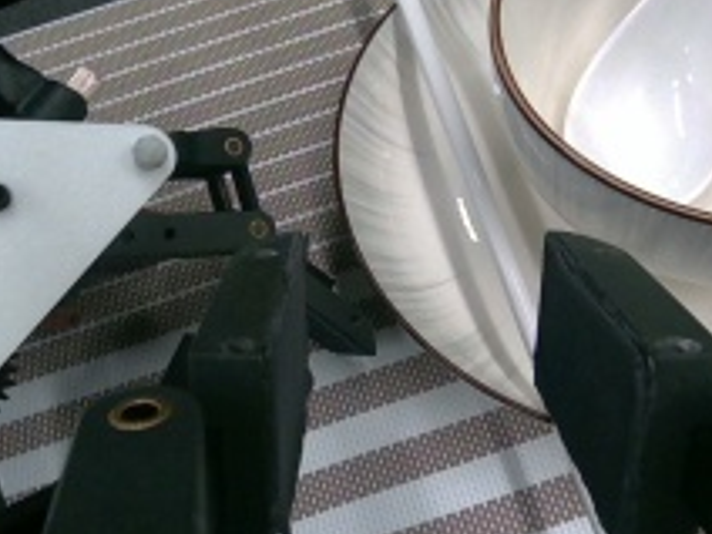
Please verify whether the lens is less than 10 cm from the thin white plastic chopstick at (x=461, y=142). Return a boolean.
false
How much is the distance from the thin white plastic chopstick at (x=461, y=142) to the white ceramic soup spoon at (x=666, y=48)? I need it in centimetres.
6.1
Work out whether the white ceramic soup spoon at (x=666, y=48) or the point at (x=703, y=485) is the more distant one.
white ceramic soup spoon at (x=666, y=48)
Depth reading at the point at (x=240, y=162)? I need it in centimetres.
18.8
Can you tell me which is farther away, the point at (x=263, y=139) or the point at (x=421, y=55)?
point at (x=263, y=139)
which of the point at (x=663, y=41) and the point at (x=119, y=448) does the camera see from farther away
point at (x=663, y=41)
